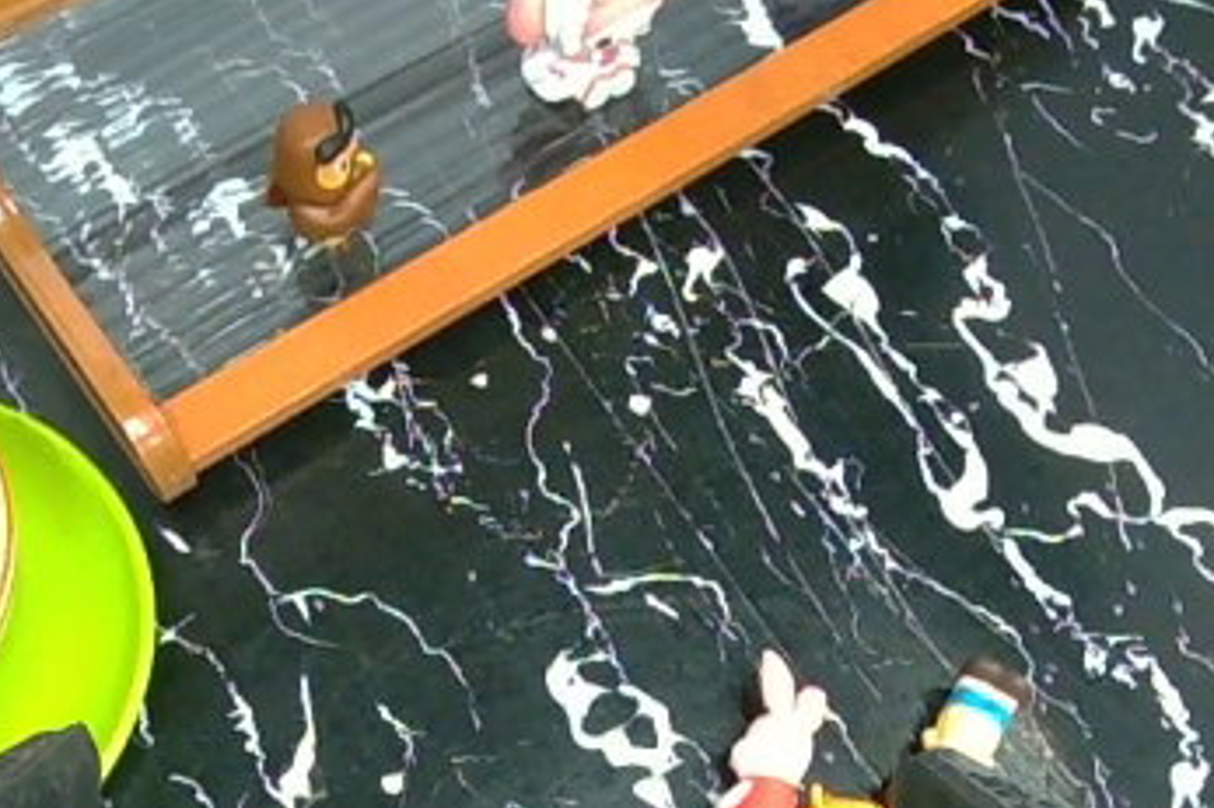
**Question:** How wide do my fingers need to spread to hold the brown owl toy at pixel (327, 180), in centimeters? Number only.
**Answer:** 3.0

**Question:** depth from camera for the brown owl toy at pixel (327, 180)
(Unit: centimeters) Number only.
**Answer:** 37.2

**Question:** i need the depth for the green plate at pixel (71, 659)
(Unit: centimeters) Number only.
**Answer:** 37.1

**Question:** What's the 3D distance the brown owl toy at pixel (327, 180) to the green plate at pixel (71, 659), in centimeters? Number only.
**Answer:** 14.8

